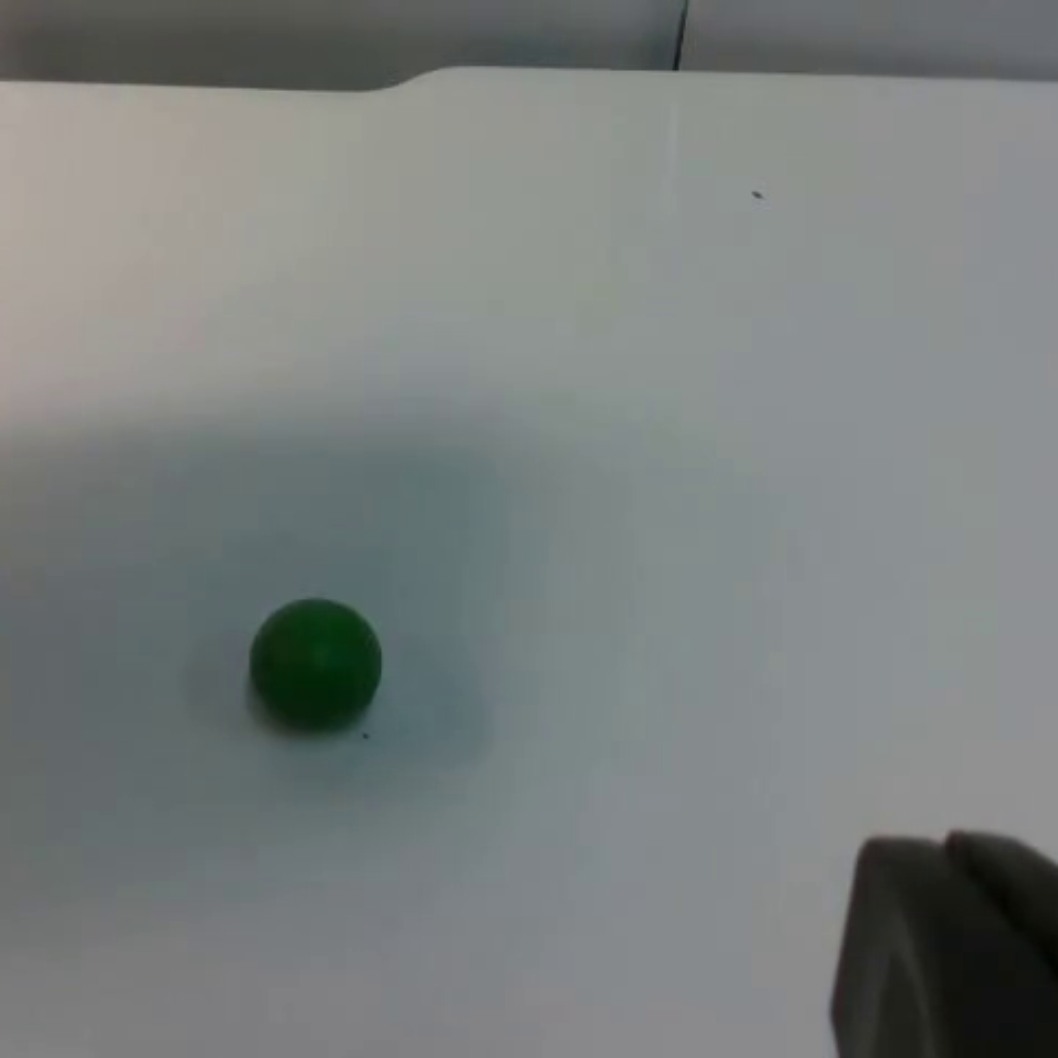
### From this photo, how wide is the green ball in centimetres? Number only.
4.3

